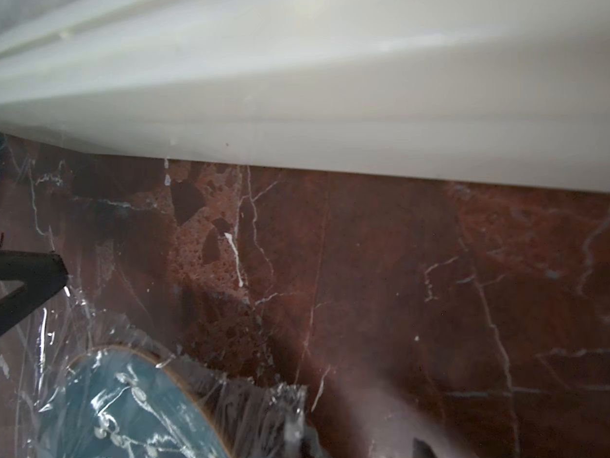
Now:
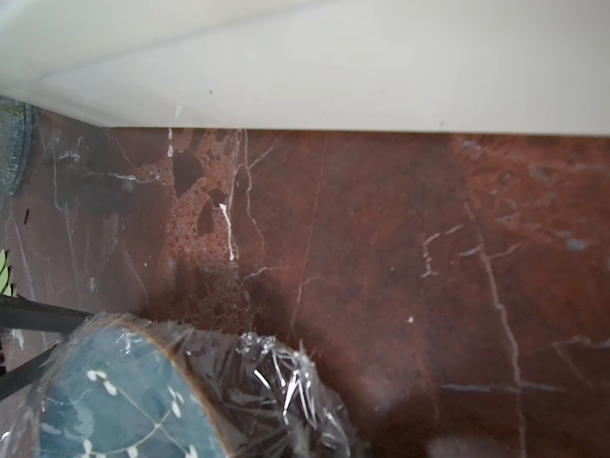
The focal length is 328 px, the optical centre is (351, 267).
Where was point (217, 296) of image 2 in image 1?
[228, 320]
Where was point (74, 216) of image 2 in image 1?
[60, 241]
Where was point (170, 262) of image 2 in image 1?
[175, 288]
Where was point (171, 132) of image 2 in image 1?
[167, 162]
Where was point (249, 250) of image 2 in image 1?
[258, 277]
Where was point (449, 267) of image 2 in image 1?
[448, 292]
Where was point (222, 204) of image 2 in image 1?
[228, 234]
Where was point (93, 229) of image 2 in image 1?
[85, 255]
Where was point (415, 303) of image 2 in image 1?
[419, 324]
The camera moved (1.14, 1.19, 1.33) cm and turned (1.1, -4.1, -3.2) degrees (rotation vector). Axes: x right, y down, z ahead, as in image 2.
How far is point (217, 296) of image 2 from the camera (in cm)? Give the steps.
In image 1: (228, 320)
Lens distortion: small
Without the rotation = (228, 320) rotated by (-1.1, 4.1, 3.2) degrees = (251, 319)
Disparity in x = 251 - 217 = 34 px
Pixels from centre = 251 - 351 = -100 px
Depth = (focal length * move right - pixels from centre * move ahead) / disparity = (328 * 1.14 - (-100) * 1.33) / 34 = (373.92 - (-133)) / 34 = 506.92 / 34 = 14.9 cm
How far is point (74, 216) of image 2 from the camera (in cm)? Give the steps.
In image 1: (60, 241)
Lens distortion: small
Without the rotation = (60, 241) rotated by (-1.1, 4.1, 3.2) degrees = (102, 234)
Disparity in x = 102 - 74 = 28 px
Pixels from centre = 102 - 351 = -249 px
Depth = (focal length * move right - pixels from centre * move ahead) / disparity = (328 * 1.14 - (-249) * 1.33) / 28 = (373.92 - (-331.17)) / 28 = 705.09 / 28 = 25.2 cm
